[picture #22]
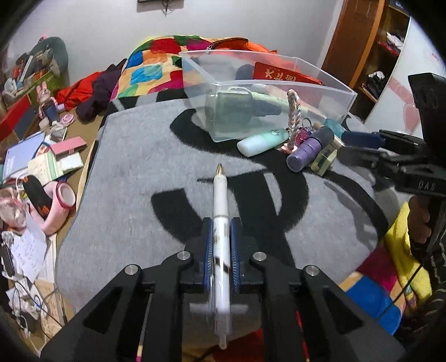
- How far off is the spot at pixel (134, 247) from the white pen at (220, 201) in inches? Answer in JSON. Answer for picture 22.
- {"value_in": 3.0}
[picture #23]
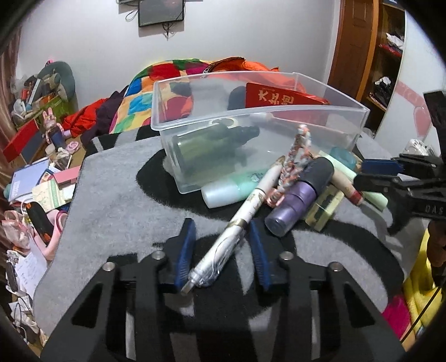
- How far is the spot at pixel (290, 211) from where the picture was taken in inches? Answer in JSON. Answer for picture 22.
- {"value_in": 5.4}
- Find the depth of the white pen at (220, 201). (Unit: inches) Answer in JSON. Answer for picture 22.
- {"value_in": 5.0}
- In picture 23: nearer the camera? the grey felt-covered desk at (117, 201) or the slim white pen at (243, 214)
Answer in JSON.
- {"value": "slim white pen"}
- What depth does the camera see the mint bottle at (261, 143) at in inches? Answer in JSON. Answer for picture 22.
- {"value_in": 7.0}
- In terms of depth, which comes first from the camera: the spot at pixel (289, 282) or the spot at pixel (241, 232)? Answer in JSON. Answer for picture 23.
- {"value": "spot at pixel (289, 282)"}
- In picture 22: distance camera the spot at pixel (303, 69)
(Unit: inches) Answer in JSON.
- {"value_in": 11.1}
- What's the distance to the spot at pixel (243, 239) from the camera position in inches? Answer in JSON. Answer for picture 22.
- {"value_in": 3.6}
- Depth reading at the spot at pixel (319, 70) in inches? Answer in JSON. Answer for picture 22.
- {"value_in": 9.7}
